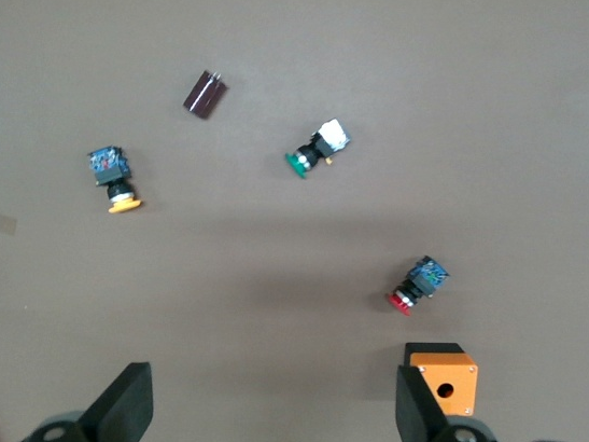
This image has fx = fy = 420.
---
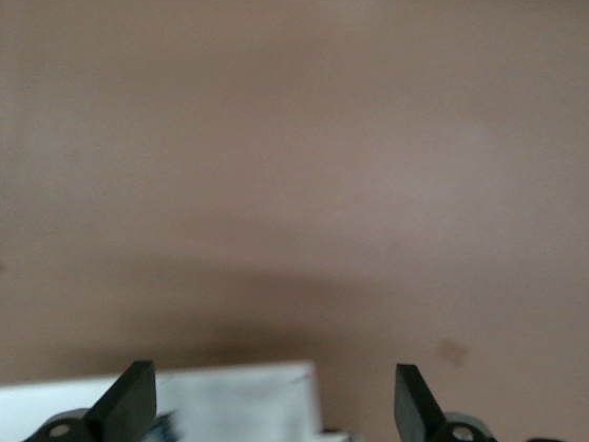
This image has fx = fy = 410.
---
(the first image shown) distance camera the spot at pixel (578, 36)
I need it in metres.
0.504
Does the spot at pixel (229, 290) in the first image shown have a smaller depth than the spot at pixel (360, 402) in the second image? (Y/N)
N
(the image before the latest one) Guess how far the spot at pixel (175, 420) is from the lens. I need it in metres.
0.604
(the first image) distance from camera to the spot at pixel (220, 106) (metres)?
0.527
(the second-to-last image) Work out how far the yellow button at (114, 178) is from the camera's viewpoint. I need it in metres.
0.516
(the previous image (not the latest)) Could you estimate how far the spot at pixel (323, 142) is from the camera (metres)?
0.508
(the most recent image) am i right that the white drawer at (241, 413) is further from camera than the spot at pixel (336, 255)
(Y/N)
N
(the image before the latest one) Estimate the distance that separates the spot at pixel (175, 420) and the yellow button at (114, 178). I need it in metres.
0.355
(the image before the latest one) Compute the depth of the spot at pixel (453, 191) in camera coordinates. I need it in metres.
0.540
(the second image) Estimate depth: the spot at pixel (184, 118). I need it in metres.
0.489
